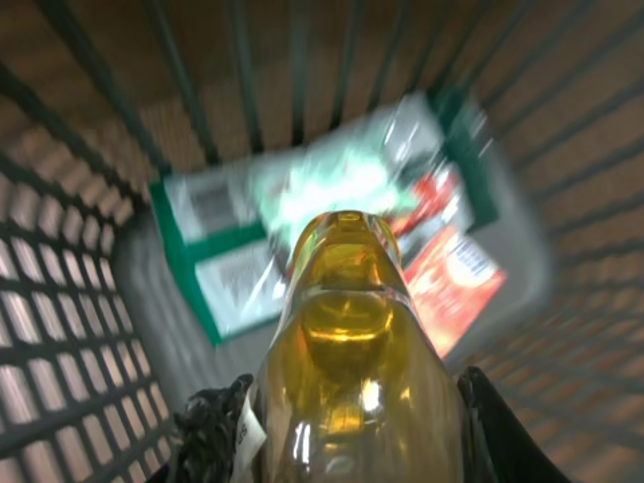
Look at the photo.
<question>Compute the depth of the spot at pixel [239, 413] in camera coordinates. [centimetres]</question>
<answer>The spot at pixel [239, 413] sits about 7.5 centimetres away.</answer>
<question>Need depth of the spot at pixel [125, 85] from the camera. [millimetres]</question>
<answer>I'd estimate 235 millimetres.</answer>
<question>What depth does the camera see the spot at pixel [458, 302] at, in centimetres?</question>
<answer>About 26.7 centimetres from the camera.</answer>
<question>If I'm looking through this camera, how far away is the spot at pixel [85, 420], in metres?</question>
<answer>The depth is 0.232 metres.</answer>
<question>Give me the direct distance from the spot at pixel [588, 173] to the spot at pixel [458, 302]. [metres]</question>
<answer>My estimate is 0.171 metres.</answer>
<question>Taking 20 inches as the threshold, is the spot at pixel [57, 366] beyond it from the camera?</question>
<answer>no</answer>
